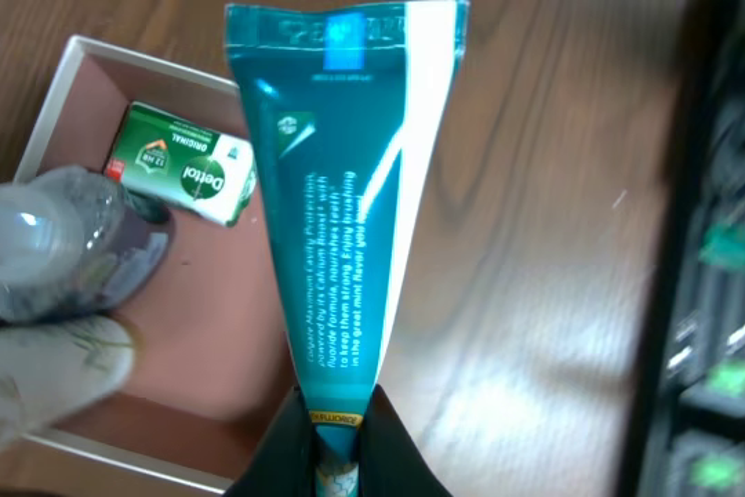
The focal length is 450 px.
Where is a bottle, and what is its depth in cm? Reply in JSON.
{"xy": [54, 239], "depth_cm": 18.5}
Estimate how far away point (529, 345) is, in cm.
31.7
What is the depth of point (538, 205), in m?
0.327
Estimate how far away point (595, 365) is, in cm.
31.9
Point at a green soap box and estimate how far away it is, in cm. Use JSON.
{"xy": [180, 163], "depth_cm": 28.3}
